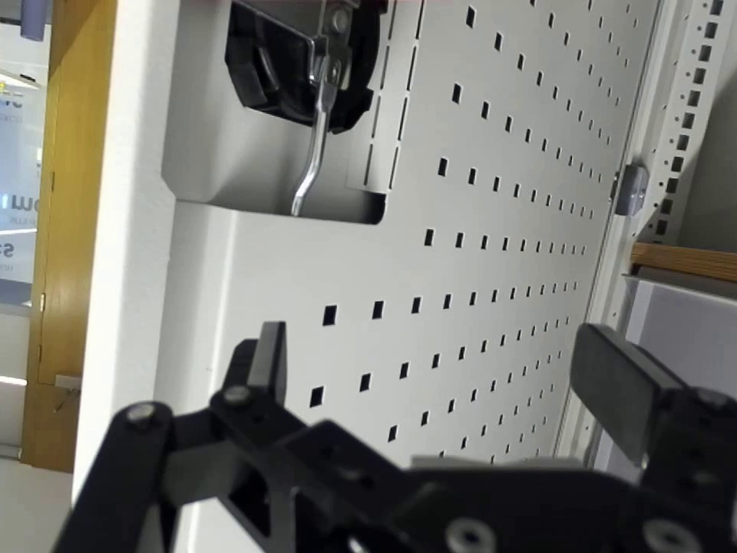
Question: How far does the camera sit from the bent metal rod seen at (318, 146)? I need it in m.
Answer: 0.207 meters

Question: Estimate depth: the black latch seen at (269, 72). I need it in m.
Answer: 0.186 meters

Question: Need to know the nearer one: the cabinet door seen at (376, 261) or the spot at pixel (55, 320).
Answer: The cabinet door seen at (376, 261)

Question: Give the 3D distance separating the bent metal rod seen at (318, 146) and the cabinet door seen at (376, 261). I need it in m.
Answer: 0.076 meters

